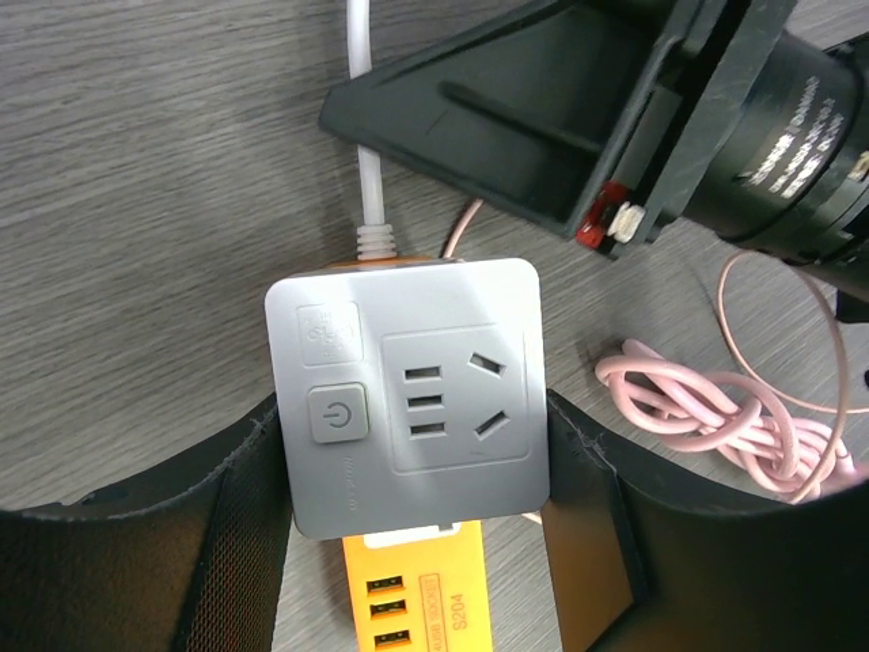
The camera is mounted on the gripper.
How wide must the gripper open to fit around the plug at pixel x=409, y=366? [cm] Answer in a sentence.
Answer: It measures about 6 cm.
